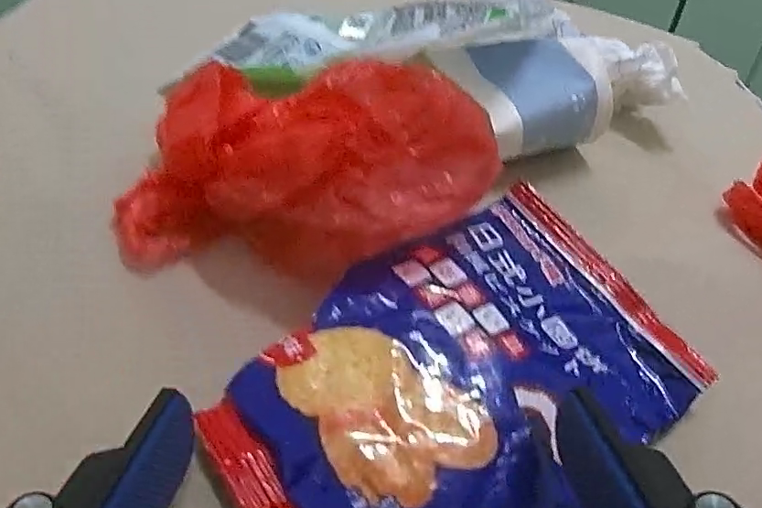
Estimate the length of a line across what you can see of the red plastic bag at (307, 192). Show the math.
Physical size ≈ 5.6 cm
Opposite edges: (307, 85), (307, 277)
Apparent size = 277 - 85 = 192 px
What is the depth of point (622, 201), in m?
0.229
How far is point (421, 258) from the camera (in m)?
0.158
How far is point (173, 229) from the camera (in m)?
0.171
